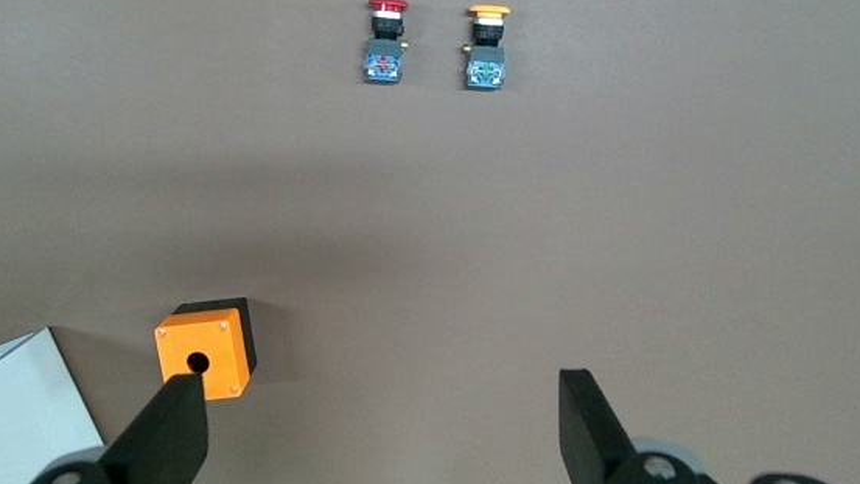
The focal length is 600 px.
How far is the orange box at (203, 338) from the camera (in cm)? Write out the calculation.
Real size ≈ 9.1 cm
Endpoints: (200, 304), (209, 398)
Size in pixels = √((209 − 200)² + (398 − 304)²) = 94 px
Distance from the camera = focal length × real size / size in pixels = 600 × 9.1 / 94 = 58.1 cm
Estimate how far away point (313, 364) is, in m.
0.637
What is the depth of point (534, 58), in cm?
59.5
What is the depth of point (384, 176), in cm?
61.0
